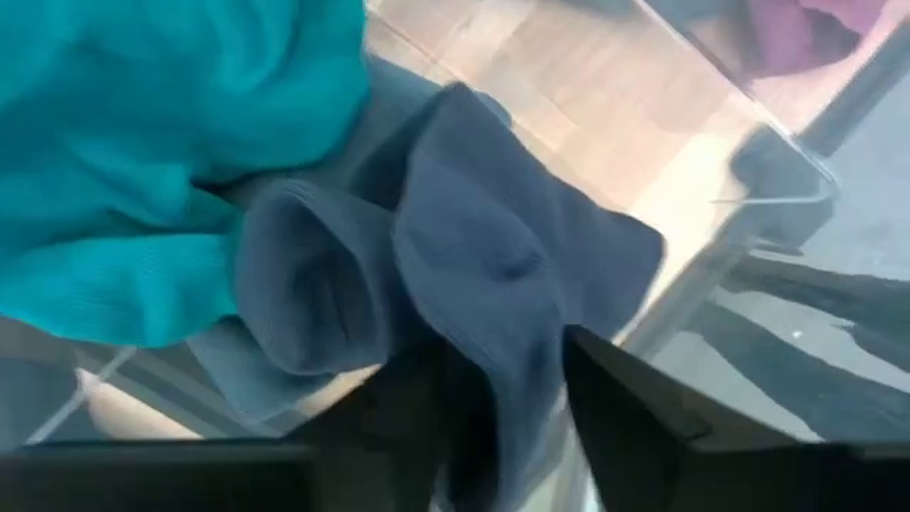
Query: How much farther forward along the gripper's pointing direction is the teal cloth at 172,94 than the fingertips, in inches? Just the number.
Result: 0.3
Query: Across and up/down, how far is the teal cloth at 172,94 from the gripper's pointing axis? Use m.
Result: left 0.071; up 0.055
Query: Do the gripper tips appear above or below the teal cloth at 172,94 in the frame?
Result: below
